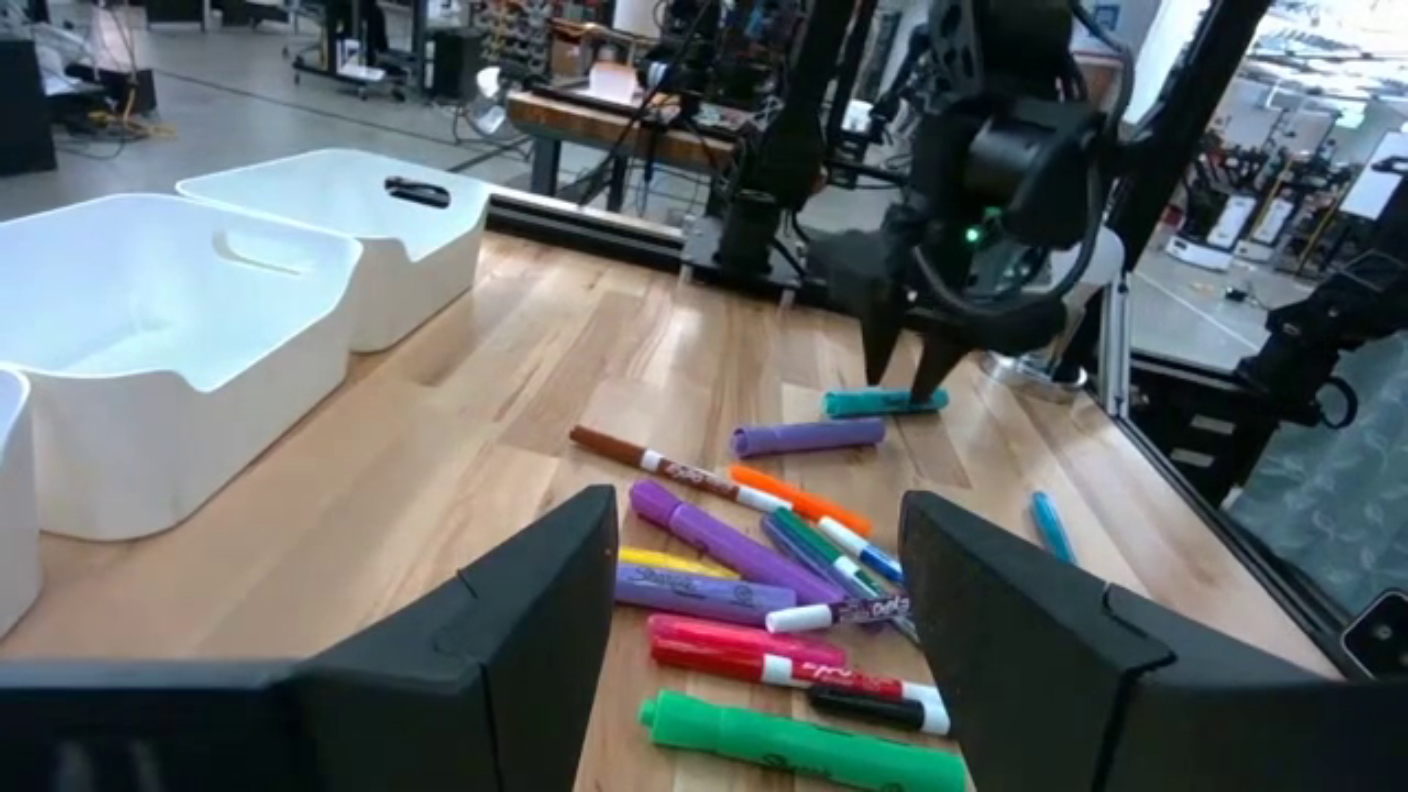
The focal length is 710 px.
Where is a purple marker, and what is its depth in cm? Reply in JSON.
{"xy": [707, 535], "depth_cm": 35.7}
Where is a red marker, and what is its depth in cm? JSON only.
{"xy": [755, 667], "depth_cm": 28.9}
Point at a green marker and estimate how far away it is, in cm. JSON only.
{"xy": [716, 727], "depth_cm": 25.6}
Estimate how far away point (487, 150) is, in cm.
422.1
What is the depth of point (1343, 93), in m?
3.66
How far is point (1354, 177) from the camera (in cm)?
367.1
